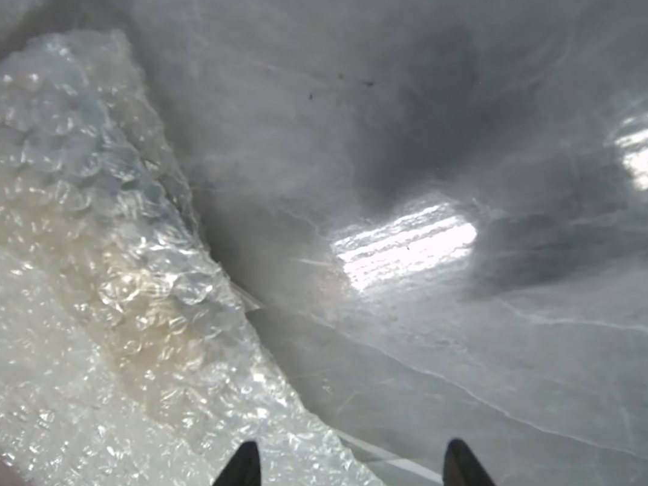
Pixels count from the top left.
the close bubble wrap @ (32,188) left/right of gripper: left
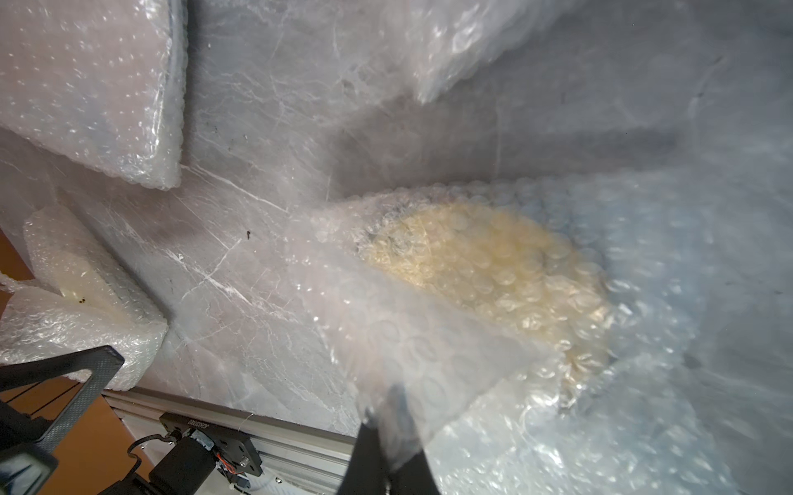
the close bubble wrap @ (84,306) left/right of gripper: left
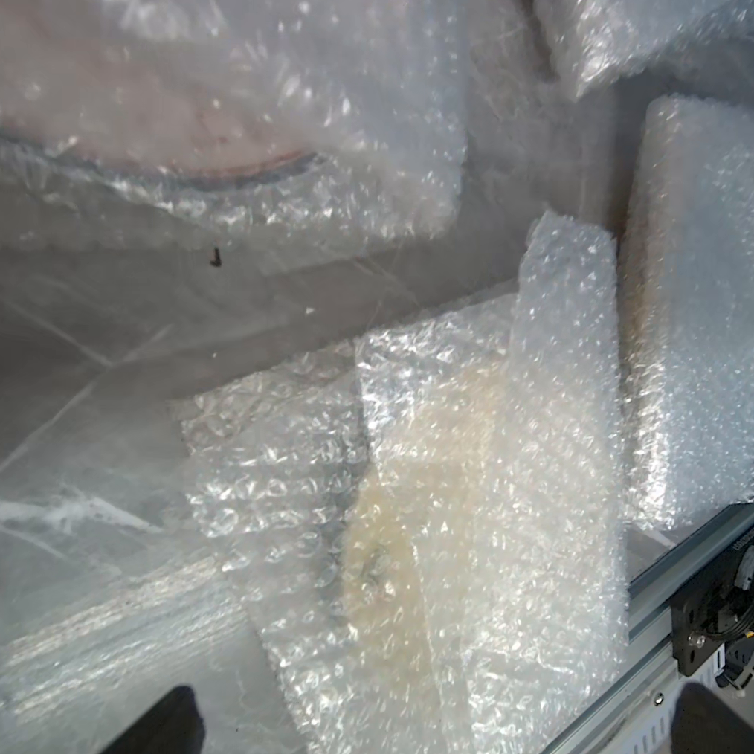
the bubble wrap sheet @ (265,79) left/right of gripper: left
